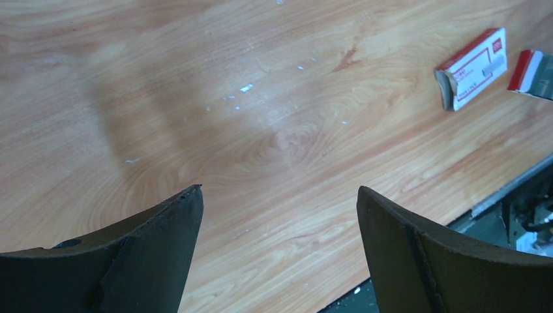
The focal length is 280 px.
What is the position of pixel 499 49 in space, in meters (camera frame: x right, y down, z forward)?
(0.184, -0.093, 0.235)

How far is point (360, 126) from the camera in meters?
0.216

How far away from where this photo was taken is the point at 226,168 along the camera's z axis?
0.604 ft

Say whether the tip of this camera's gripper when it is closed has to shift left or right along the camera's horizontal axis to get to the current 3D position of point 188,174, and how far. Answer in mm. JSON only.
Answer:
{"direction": "left", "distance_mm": 56}

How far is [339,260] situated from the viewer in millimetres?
251

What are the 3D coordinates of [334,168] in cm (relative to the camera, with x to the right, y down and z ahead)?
(4.1, 0.7, 21.8)

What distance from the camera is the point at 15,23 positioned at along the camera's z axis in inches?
4.94

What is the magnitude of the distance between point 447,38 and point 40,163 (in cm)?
28.9

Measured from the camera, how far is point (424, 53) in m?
0.220

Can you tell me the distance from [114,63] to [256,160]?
0.098 metres

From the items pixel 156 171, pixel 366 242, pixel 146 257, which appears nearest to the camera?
pixel 146 257

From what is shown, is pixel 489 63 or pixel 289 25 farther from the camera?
pixel 489 63

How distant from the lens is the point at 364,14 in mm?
190

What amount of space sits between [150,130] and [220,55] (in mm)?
59

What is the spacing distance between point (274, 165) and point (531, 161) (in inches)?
12.84

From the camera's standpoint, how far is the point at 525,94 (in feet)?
0.931

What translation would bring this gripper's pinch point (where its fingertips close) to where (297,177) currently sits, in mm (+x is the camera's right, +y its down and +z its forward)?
(13, -4, 58)

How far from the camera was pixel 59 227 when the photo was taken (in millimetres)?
156

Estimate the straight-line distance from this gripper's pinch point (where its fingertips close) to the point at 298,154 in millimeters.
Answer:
58

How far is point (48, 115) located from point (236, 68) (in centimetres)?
10.0

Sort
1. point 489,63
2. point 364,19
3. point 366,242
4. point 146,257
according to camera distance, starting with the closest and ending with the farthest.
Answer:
point 146,257
point 366,242
point 364,19
point 489,63

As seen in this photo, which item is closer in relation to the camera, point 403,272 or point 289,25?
point 403,272

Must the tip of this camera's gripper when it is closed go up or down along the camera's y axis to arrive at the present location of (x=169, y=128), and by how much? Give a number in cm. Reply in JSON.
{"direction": "up", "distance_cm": 3.5}

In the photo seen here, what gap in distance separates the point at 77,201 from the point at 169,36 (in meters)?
0.105

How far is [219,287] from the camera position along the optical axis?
0.687ft

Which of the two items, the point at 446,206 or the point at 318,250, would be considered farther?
the point at 446,206

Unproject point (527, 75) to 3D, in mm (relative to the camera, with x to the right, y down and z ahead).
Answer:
(232, -79, 263)
